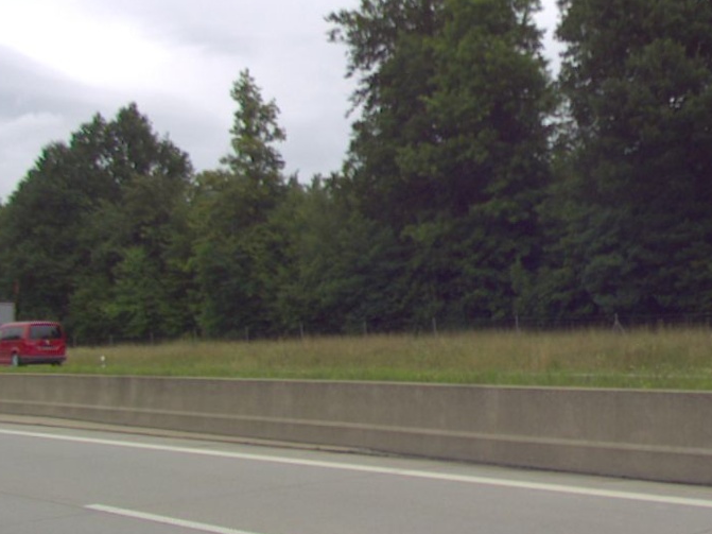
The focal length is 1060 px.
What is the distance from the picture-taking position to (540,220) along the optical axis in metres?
64.7

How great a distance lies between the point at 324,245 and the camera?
74.9 metres

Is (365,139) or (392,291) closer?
(392,291)

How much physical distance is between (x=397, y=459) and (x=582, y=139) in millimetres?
48186

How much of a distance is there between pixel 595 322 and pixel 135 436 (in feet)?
146

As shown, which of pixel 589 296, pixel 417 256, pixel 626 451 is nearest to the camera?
pixel 626 451

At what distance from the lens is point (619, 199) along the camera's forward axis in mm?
57994

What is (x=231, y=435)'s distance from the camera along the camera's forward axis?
1826 cm

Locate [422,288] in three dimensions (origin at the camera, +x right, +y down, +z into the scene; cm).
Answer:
(432, 129, 6727)

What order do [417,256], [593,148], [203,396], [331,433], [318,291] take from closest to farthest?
[331,433]
[203,396]
[593,148]
[417,256]
[318,291]

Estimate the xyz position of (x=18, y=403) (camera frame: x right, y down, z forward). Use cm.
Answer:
(-764, 309, 2561)

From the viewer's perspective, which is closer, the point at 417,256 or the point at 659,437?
the point at 659,437

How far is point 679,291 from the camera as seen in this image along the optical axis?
52.6 metres

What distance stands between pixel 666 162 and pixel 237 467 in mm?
40035

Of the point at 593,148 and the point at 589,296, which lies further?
the point at 589,296

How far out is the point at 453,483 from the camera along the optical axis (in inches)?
449

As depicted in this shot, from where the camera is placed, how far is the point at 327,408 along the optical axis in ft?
53.5

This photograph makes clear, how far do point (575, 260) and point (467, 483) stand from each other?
4971cm

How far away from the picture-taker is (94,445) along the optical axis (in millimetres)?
17812

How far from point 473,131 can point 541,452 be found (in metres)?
51.0

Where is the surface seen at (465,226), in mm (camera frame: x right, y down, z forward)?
(6802, -2406, 65110)

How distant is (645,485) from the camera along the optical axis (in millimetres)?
10703

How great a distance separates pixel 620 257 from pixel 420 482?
44.5 metres
